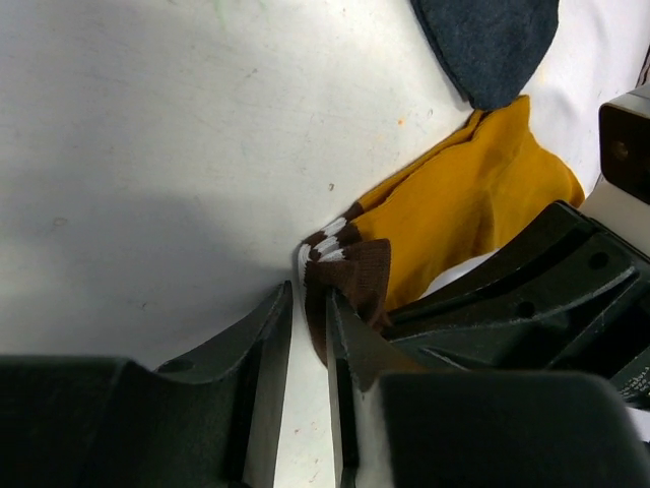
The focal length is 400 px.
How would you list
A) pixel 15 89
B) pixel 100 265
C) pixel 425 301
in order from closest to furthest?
1. pixel 15 89
2. pixel 100 265
3. pixel 425 301

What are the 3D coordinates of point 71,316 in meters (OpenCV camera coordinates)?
(-0.064, 0.018, 0.099)

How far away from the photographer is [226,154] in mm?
113

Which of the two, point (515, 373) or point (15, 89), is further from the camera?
point (15, 89)

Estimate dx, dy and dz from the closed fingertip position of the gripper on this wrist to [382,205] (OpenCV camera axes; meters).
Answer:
(0.031, -0.035, 0.020)

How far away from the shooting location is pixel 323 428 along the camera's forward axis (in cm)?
21.8

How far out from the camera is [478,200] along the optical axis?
23.0cm

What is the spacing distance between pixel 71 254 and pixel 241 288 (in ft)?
0.179

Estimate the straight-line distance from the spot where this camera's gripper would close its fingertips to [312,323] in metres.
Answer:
0.020

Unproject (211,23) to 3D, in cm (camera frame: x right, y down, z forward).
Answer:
(-2.7, -5.5, 9.7)

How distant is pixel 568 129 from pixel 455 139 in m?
0.187

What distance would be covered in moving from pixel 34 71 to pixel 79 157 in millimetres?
18

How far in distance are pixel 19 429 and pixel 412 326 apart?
0.156m

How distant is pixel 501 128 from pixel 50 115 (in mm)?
208

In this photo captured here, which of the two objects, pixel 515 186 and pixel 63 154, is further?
pixel 515 186

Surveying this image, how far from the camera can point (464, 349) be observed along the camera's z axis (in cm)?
17.4

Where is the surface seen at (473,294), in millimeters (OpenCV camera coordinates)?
(67, 21, 176)

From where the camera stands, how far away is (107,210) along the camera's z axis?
0.096 meters

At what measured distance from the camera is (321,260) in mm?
150

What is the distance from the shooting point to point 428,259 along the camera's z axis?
0.214m

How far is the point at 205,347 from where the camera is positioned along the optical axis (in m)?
0.087

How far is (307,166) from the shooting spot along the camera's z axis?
137 mm

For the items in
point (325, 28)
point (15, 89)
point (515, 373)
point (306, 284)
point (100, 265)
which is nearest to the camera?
point (515, 373)

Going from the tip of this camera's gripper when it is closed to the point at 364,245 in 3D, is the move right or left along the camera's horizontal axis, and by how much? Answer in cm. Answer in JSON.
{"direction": "right", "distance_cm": 2.1}

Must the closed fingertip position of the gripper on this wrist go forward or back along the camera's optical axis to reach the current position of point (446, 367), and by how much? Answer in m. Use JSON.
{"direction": "forward", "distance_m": 0.027}

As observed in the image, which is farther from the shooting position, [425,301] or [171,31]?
[425,301]
